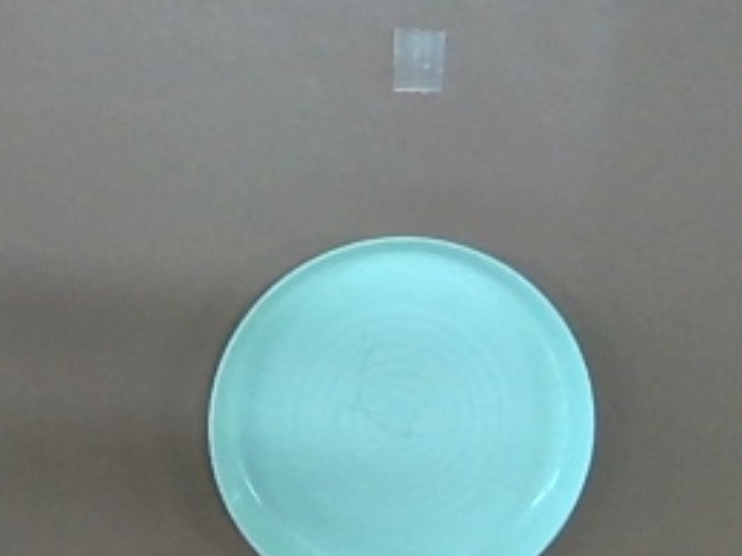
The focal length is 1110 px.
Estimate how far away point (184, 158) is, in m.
0.53
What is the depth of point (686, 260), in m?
0.53
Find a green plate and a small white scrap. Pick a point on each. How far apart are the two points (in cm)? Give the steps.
Green plate: at (403, 389), depth ≈ 54.0 cm
Small white scrap: at (418, 47), depth ≈ 52.4 cm
Offset across the image ≈ 16.5 cm
Depth offset = 54.0 - 52.4 = 1.6 cm
Distance = sqrt(offset across the image^2 + depth offset^2) = sqrt(16.5^2 + 1.6^2) = 16.6 cm
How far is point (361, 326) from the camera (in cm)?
53.6
